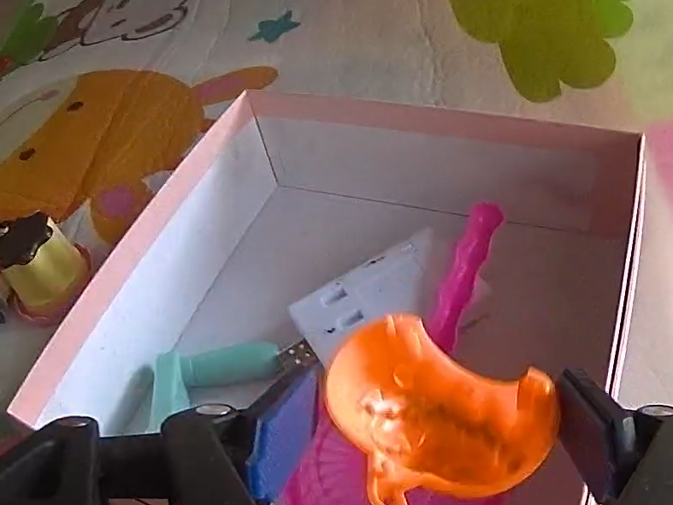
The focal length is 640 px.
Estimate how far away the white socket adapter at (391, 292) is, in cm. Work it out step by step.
True size ~ 7.2 cm
Endpoints: (307, 340), (451, 259)
Size in the image = sqrt((451 - 307)**2 + (340 - 259)**2) = 165 px
Depth = focal length * true size / size in the image = 640 * 7.2 / 165 = 27.9 cm
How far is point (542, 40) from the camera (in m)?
0.392
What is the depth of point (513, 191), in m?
0.297
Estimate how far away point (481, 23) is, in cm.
41.8
